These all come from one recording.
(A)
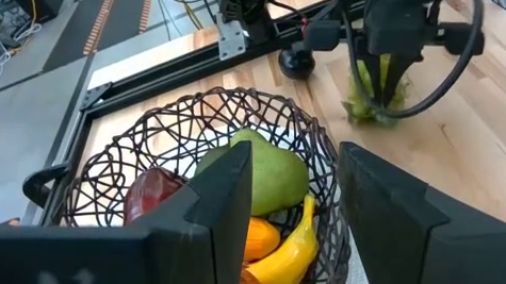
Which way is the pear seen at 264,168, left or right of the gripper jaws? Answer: Left.
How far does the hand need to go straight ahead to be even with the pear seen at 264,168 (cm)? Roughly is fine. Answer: About 19 centimetres.
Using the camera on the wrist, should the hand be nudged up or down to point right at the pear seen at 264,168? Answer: Down.
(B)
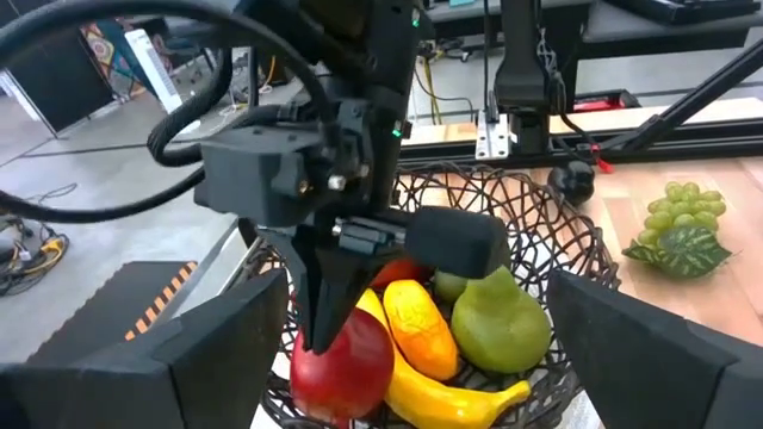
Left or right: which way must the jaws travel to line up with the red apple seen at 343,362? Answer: Left.
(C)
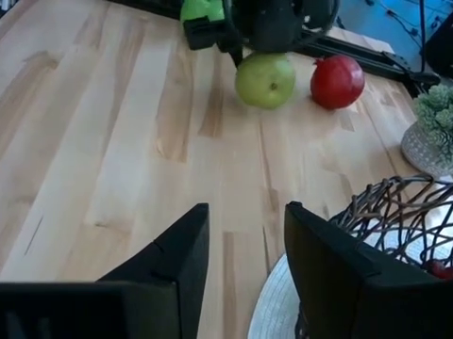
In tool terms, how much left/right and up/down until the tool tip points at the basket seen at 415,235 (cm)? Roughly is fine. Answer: Right: 19 centimetres and down: 12 centimetres.
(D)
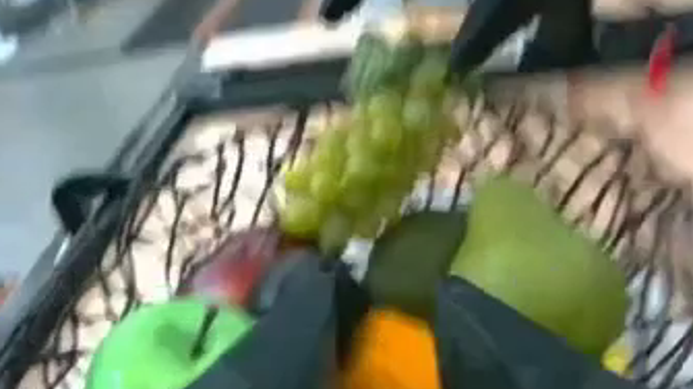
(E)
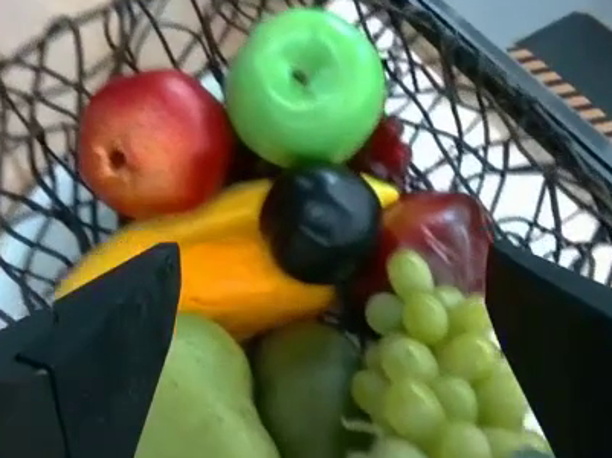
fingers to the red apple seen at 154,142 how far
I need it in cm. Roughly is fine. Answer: About 15 centimetres.
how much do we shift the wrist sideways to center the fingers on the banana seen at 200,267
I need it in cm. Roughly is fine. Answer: Left: 6 centimetres.
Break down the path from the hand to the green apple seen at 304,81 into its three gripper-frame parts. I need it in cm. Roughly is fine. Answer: Left: 1 centimetre, up: 2 centimetres and forward: 14 centimetres.
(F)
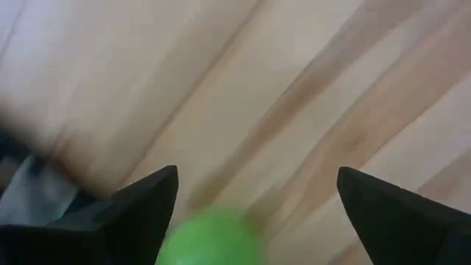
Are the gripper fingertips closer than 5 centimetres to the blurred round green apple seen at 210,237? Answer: No.
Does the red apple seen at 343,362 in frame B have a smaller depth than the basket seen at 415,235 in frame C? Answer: Yes.
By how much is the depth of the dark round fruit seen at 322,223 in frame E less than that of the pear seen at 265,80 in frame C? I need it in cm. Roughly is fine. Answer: 16 centimetres.
